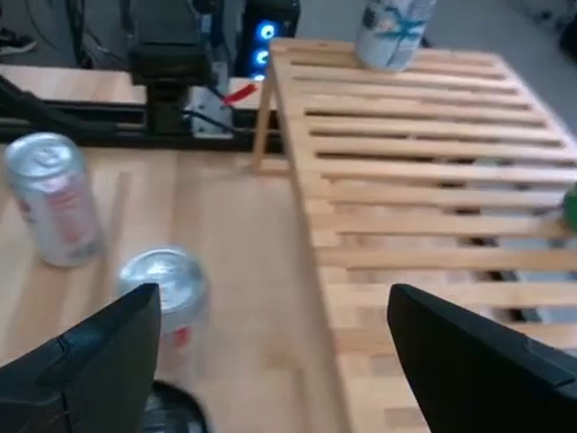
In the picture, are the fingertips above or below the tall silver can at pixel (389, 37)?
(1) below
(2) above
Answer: (1) below
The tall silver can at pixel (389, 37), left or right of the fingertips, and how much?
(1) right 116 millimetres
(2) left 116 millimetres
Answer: (1) right 116 millimetres
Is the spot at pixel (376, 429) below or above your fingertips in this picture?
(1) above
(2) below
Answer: (2) below
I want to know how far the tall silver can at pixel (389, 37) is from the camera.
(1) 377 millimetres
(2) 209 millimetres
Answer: (1) 377 millimetres
